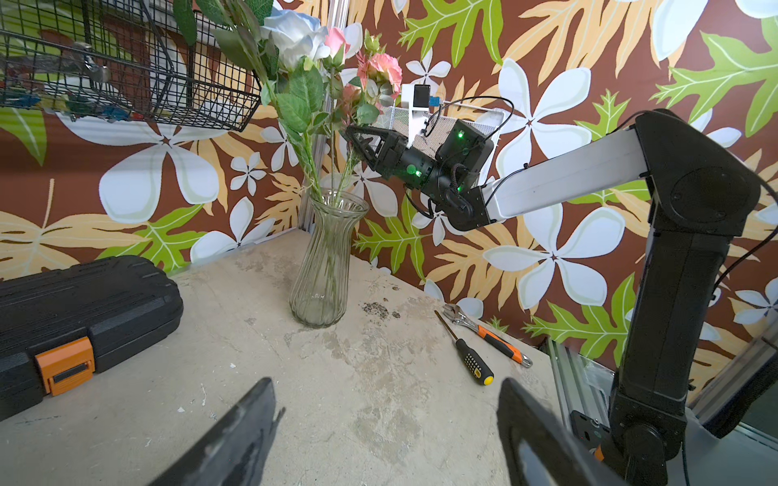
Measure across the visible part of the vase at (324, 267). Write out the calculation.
Real span ≈ 22.3 cm
Opposite edges: (311, 326), (342, 192)
Span in pixels = √((342 - 311)² + (326 - 192)²) = 138 px
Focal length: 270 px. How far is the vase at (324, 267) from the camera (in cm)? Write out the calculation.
Depth = focal length × real span / span in pixels = 270 × 22.3 / 138 = 43.6 cm
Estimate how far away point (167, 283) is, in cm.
38.2
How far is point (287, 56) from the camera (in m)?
0.297
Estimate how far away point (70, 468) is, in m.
0.248
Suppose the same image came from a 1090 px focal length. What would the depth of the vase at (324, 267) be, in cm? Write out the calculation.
Depth = focal length × real span / span in pixels = 1090 × 22.3 / 138 = 176.1 cm
